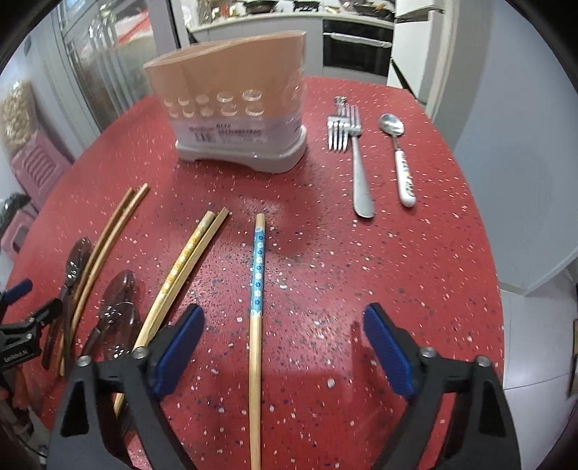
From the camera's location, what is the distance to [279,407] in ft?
0.381

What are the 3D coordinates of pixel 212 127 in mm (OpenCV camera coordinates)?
(-65, -110, 177)

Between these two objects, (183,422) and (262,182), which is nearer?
(183,422)

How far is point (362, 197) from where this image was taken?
0.613ft

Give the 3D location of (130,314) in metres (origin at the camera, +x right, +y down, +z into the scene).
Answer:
(-0.118, 0.052, 0.138)

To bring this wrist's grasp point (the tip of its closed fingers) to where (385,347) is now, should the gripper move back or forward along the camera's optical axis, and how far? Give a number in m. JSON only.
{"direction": "back", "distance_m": 0.045}

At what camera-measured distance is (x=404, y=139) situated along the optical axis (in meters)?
0.235

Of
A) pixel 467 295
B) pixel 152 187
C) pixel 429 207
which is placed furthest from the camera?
pixel 152 187

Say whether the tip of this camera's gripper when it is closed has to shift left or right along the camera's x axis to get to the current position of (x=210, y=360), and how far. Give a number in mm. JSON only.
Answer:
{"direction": "left", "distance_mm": 51}

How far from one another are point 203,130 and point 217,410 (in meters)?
0.235

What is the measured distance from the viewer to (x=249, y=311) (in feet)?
0.486

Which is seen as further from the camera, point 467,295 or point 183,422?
point 467,295

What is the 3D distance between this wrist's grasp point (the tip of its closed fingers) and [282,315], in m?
0.020

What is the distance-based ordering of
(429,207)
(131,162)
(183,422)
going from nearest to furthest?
1. (183,422)
2. (429,207)
3. (131,162)

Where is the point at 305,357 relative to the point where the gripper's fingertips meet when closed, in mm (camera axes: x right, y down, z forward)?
(14, 35, 3)

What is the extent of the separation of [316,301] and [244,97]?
16.1 cm

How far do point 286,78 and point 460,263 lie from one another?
21.0 cm

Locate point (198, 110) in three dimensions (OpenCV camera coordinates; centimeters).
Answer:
(-7.5, -12.2, 16.1)

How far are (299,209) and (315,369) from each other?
0.126m

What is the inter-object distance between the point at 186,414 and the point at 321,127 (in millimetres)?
322

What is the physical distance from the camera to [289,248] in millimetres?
170

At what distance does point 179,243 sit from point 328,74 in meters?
1.915

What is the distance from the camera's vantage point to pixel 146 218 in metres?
0.192

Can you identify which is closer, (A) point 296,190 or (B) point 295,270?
(B) point 295,270

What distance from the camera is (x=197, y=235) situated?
0.168 m

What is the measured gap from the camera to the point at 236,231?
7.06 inches

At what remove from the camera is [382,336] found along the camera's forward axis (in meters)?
0.090
